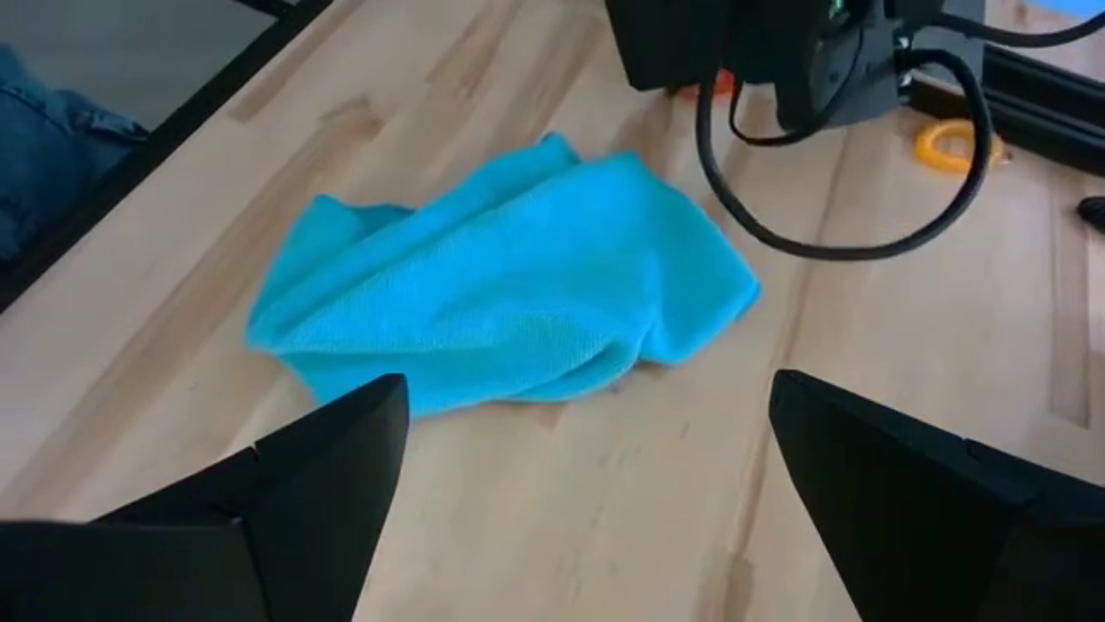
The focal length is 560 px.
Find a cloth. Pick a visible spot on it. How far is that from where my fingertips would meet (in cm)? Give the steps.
Where the fingertips would meet: at (604, 402), depth: about 10.9 cm
Cloth: at (561, 273), depth: about 26.5 cm
Ahead = object depth - fingertip depth = 26.5 - 10.9 = 15.6 cm
Right of the fingertips: about -0.5 cm
Down from the fingertips: about -3.4 cm
Straight-line distance = sqrt(ahead^2 + right^2 + down^2) = sqrt(15.6^2 + (-0.5)^2 + (-3.4)^2) = 16.0 cm
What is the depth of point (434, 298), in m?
0.249
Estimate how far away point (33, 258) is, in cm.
29.2
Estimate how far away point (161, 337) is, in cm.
28.0
